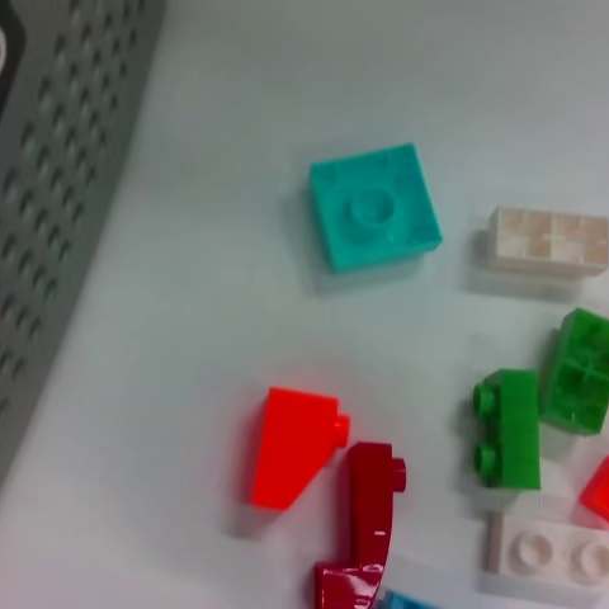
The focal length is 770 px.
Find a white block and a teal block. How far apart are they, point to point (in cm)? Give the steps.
White block: pixel (551, 237), depth: about 21.9 cm
Teal block: pixel (374, 207), depth: about 22.5 cm
Offset across the image: about 4.9 cm
Depth offset = 22.5 - 21.9 = 0.6 cm
Distance = sqrt(offset across the image^2 + depth offset^2) = sqrt(4.9^2 + 0.6^2) = 4.9 cm
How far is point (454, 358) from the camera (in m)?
0.221
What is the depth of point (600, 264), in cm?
21.6
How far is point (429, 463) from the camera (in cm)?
21.4
